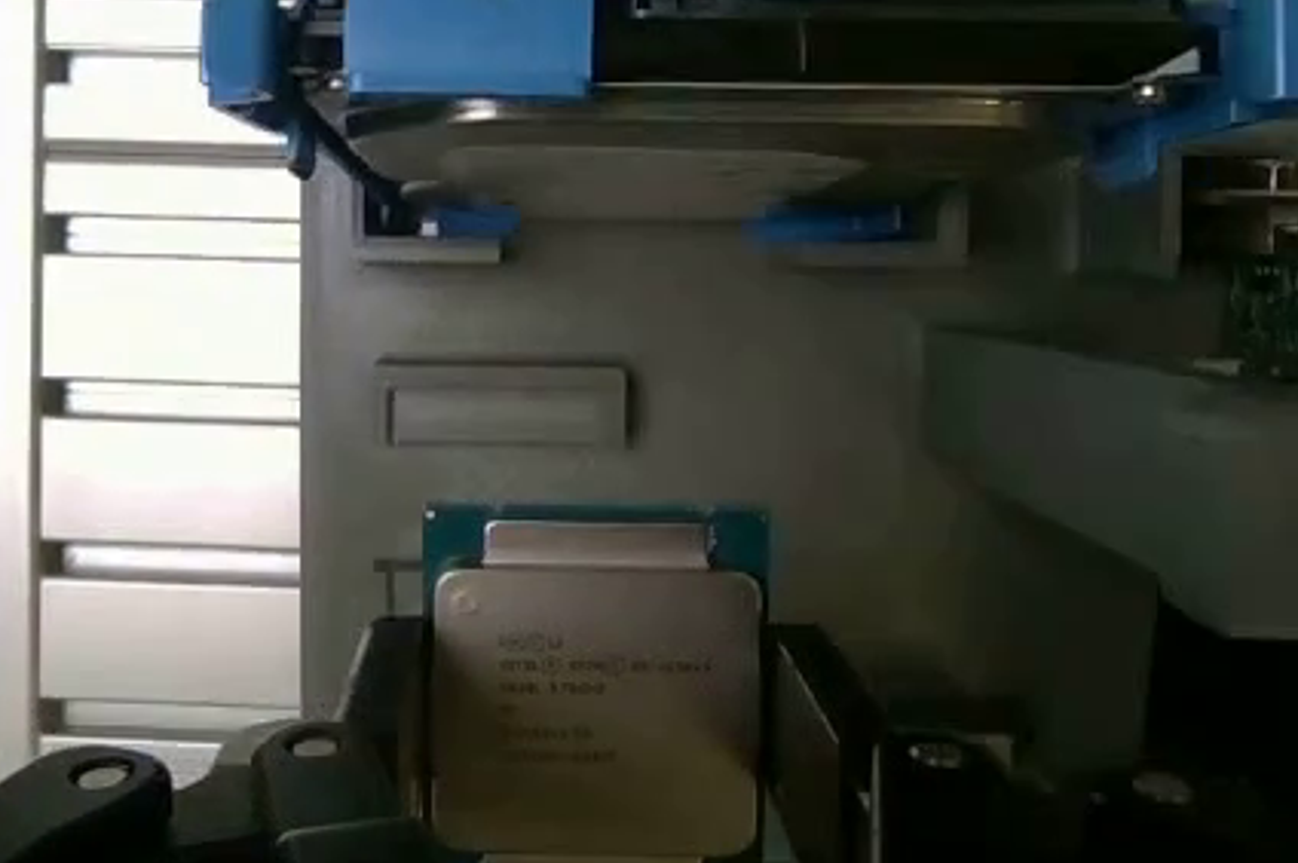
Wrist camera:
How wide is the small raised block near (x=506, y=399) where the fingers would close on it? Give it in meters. It's about 0.020 meters across.
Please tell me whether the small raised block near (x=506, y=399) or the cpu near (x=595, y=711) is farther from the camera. The small raised block.
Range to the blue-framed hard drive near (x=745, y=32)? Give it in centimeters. Looks like 12.9 centimeters.
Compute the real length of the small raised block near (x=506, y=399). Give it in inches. About 2.2 inches, I think.
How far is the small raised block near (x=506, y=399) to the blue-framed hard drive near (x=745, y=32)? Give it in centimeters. Somewhere around 15.2 centimeters.
